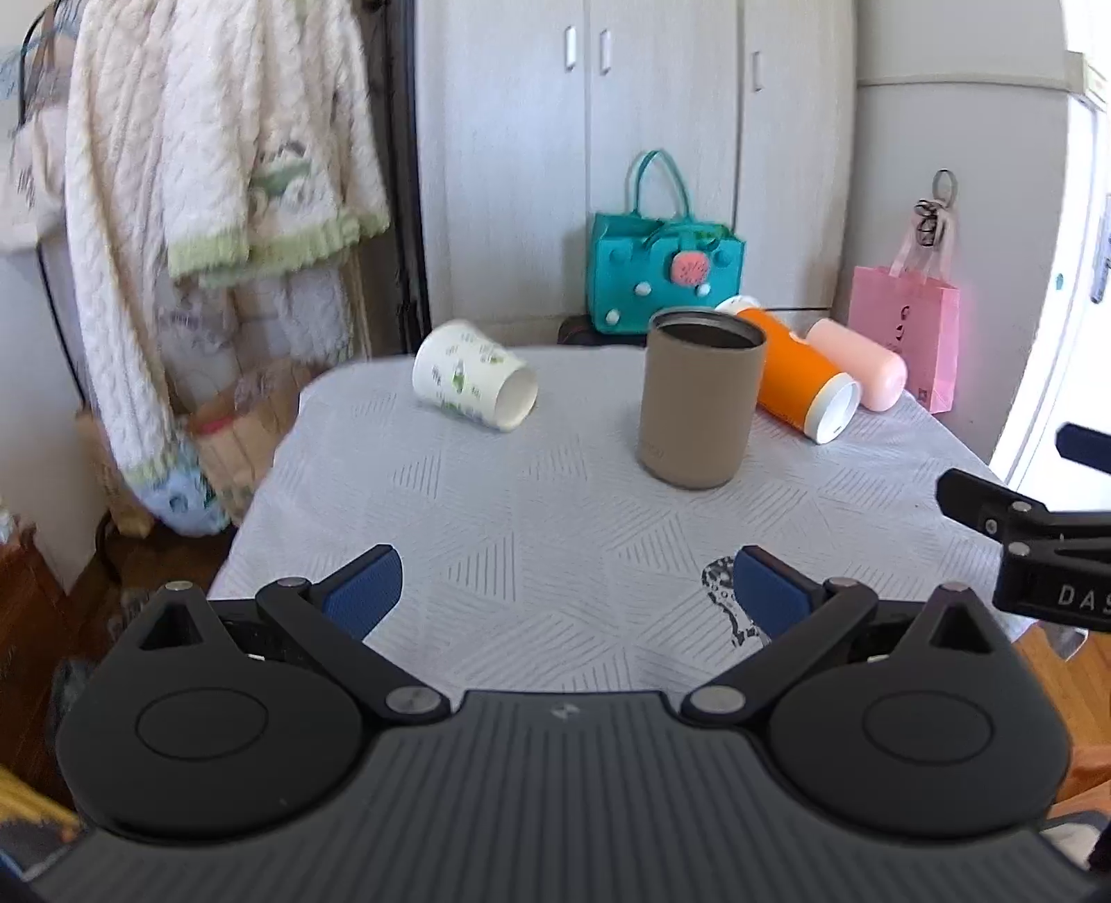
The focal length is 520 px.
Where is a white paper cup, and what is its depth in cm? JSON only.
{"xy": [464, 374], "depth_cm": 37.3}
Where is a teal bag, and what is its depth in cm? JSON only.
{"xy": [646, 267], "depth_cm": 89.8}
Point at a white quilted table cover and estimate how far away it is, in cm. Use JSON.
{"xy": [561, 569], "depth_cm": 27.3}
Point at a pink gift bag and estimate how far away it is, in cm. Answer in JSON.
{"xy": [904, 308], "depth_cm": 89.4}
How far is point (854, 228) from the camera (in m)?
1.11
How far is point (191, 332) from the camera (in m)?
1.01
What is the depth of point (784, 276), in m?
1.17
